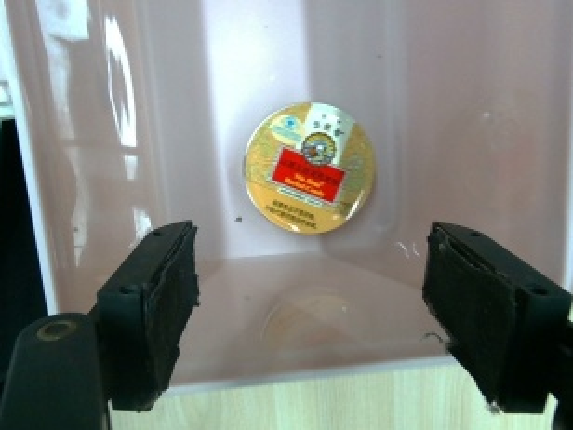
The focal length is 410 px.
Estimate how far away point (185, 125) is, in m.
0.23
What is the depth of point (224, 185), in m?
0.24
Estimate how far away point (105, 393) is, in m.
0.06
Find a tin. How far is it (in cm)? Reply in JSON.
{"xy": [309, 168], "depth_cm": 21.3}
